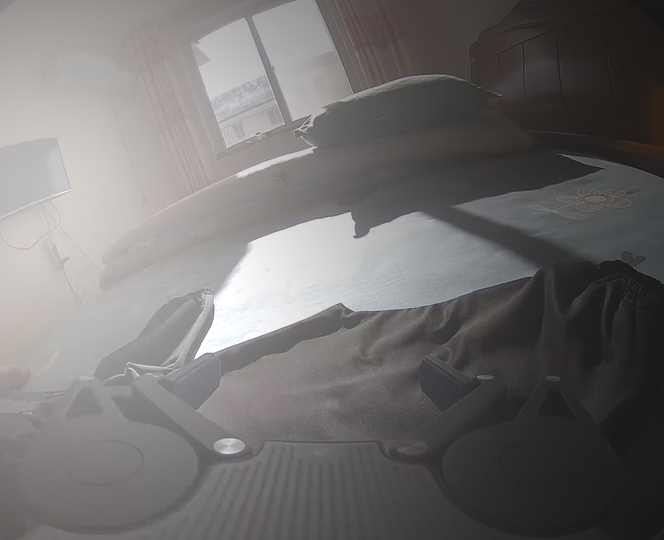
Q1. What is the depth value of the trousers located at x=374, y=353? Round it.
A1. 11 inches

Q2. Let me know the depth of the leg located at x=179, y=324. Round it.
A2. 18 inches

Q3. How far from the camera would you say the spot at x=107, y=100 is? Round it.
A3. 76 inches

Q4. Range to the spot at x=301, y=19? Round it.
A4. 78 inches

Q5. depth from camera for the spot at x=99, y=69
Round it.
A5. 60 inches

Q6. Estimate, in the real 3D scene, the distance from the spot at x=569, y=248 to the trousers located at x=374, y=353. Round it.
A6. 12 inches

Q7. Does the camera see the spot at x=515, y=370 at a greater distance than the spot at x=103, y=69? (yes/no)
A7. no

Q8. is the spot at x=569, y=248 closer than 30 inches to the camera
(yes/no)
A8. yes

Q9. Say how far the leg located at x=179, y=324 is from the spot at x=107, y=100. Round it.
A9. 112 inches

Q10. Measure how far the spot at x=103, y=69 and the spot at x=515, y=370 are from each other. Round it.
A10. 117 inches

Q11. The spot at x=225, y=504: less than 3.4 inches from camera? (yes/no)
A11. yes

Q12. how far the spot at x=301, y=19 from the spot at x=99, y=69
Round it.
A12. 70 inches

